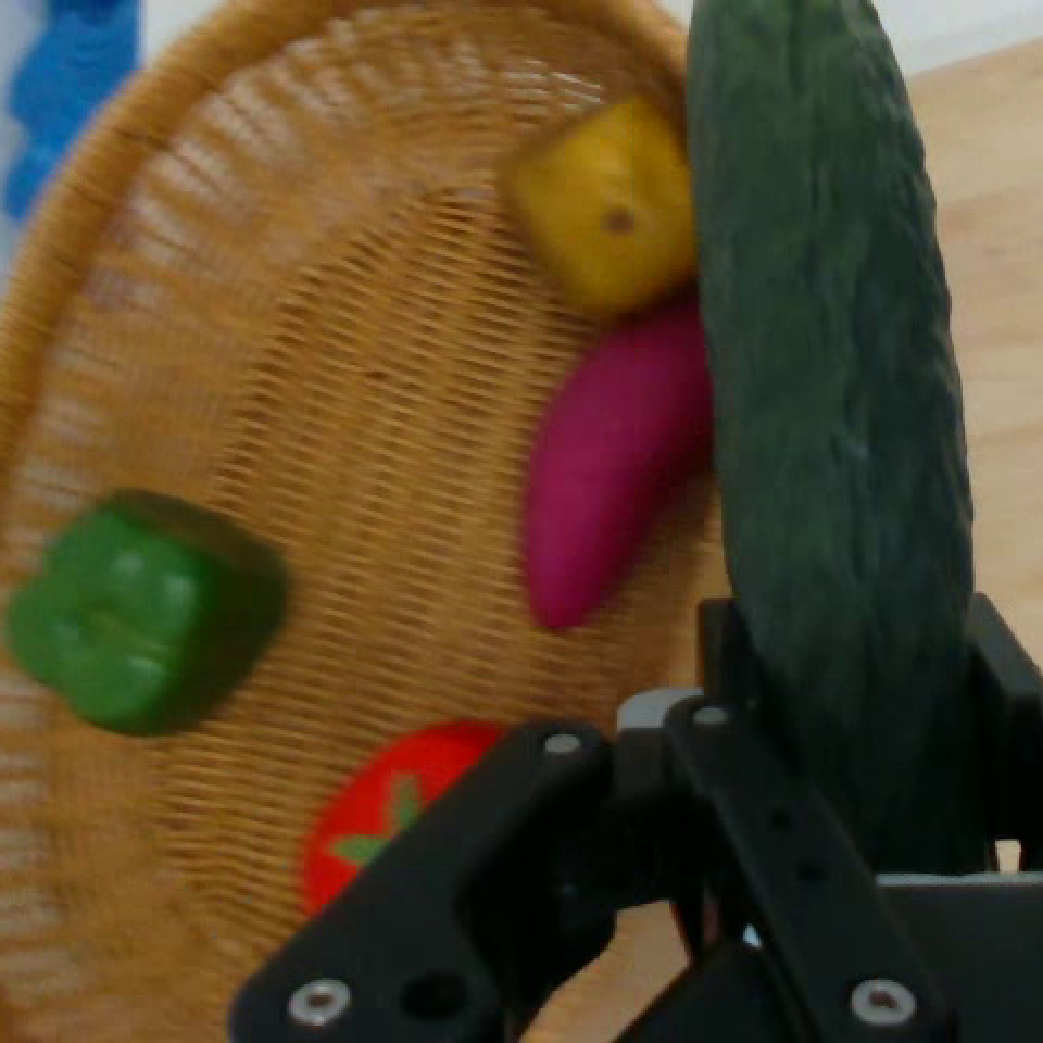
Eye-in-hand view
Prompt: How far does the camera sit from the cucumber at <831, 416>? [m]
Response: Roughly 0.160 m.

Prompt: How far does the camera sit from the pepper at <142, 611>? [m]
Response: Roughly 0.383 m.

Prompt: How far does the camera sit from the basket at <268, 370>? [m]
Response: Roughly 0.471 m.

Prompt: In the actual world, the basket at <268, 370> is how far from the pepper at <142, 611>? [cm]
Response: 11.9 cm

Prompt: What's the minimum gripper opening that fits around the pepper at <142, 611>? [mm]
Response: It's about 73 mm across.

